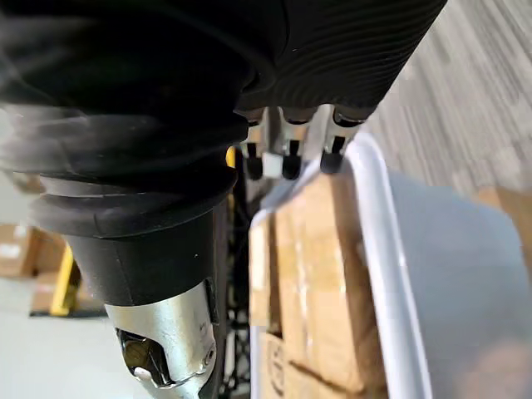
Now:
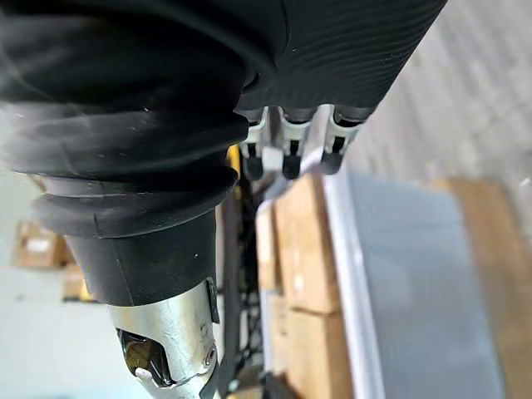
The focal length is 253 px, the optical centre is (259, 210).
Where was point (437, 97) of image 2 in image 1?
[469, 98]
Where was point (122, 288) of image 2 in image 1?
on the gripper
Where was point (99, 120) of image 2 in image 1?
on the gripper
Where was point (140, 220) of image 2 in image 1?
on the gripper
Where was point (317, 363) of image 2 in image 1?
out of view
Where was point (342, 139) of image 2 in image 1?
on the gripper
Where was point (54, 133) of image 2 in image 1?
on the gripper
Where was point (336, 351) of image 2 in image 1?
out of view
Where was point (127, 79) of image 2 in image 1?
on the gripper
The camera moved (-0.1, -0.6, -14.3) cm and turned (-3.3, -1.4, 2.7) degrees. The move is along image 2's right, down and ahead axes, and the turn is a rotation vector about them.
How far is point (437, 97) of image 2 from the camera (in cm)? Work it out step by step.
Same point in image 1: (469, 98)
Lens distortion: small
With the camera's turn undone = (469, 98) rotated by (3.3, 1.4, -2.7) degrees = (480, 67)
Disparity in x = 480 - 437 = 43 px
Pixels from centre = 480 - 259 = 221 px
Depth = (focal length * move right - pixels from centre * move ahead) / disparity = (253 * (-0.1) - 221 * (-14.3)) / 43 = (-25.3 - (-3160.3)) / 43 = 3135 / 43 = 72.9 cm
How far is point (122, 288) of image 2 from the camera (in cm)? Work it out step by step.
Same point in image 1: it moves with the camera, so can't triangulate
Estimated depth ~ 6.5 cm
